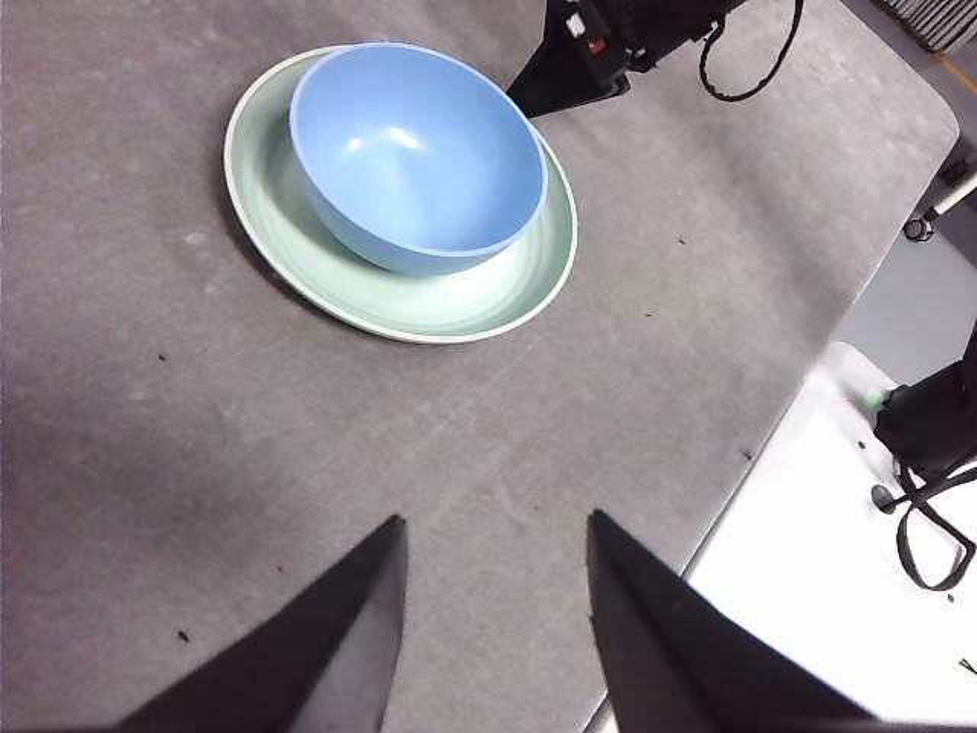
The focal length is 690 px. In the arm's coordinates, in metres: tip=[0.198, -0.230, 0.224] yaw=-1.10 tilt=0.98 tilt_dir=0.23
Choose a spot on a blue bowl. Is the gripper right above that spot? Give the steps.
Blue bowl: at (422, 164)
Where the gripper would land: (339, 700)
Gap right in the image ~ 0.009 m
Gap up in the image ~ 0.296 m
Image right, in the arm's axes = (cos(yaw), sin(yaw)) = (cos(-1.10), sin(-1.10)) = (0.454, -0.891)
Image up, in the arm's axes = (-sin(yaw), cos(yaw)) = (0.891, 0.454)
Move = gap right * image right + gap up * image up = 0.009 * (0.454, -0.891) + 0.296 * (0.891, 0.454) = (0.268, 0.126) m
Goal = tip + move = (0.198, -0.230) + (0.268, 0.126) = (0.466, -0.104) m
Length of the move = sqrt(0.268**2 + 0.126**2) = 0.296 m
Lined up (within 0.02 m)? 0.296 >= 0.02, so no
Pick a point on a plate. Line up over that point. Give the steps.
Plate: at (477, 304)
Where the gripper would land: (339, 700)
Gap right in the image ~ 0.049 m
Gap up in the image ~ 0.204 m
Image right, in the arm's axes = (cos(yaw), sin(yaw)) = (cos(-1.10), sin(-1.10)) = (0.454, -0.891)
Image up, in the arm's axes = (-sin(yaw), cos(yaw)) = (0.891, 0.454)
Move = gap right * image right + gap up * image up = 0.049 * (0.454, -0.891) + 0.204 * (0.891, 0.454) = (0.204, 0.049) m
Goal = tip + move = (0.198, -0.230) + (0.204, 0.049) = (0.402, -0.181) m
Length of the move = sqrt(0.204**2 + 0.049**2) = 0.210 m
Lined up before the move (within 0.02 m)? 0.210 >= 0.02, so no
